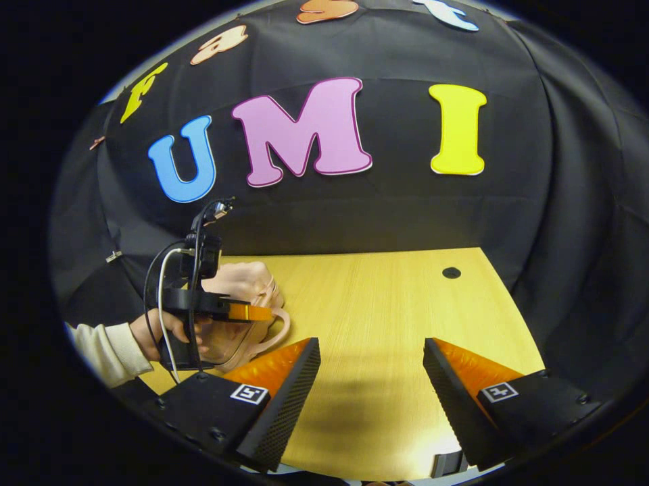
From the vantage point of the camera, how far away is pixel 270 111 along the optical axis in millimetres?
466

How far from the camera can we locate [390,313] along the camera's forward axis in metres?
0.47

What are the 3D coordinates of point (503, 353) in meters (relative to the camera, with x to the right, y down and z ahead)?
(0.337, 0.251, 0.260)

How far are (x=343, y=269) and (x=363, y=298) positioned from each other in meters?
0.16

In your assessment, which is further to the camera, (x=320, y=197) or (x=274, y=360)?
(x=320, y=197)

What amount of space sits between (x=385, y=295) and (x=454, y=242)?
12.60 inches

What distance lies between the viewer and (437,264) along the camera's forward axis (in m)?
0.59

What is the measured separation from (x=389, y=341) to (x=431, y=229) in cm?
40.6

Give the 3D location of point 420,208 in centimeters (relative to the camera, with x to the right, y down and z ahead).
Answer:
(27.3, -11.4, 57.0)

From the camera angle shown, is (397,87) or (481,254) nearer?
(397,87)

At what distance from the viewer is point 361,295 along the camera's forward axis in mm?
553

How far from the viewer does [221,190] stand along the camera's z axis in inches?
24.93

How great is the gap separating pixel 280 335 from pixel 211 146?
2.046ft

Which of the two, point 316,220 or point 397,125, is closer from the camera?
point 397,125

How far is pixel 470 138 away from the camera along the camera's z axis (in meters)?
0.41

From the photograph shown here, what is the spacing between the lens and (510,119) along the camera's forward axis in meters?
0.34

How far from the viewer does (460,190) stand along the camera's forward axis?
50.8cm

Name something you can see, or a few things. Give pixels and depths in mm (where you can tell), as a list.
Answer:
- light sleeve [101, 351]
- bare table [371, 297]: 536 mm
